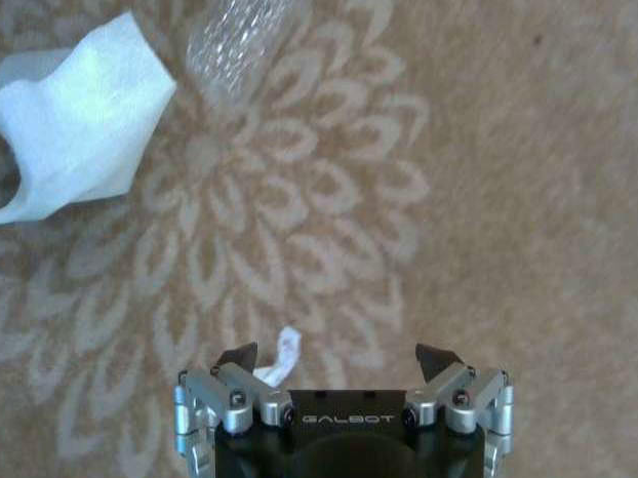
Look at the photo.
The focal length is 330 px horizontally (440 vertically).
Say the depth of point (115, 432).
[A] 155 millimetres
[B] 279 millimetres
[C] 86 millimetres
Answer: [B] 279 millimetres
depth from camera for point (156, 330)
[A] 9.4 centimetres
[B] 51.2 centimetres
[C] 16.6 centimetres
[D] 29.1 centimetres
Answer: [D] 29.1 centimetres
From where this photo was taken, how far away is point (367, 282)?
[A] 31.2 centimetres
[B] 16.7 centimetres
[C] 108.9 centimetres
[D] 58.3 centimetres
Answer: [A] 31.2 centimetres
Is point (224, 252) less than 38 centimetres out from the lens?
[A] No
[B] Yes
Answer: [B] Yes
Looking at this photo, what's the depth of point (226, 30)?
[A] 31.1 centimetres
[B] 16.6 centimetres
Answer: [A] 31.1 centimetres
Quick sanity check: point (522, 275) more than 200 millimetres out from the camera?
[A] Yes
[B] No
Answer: [A] Yes
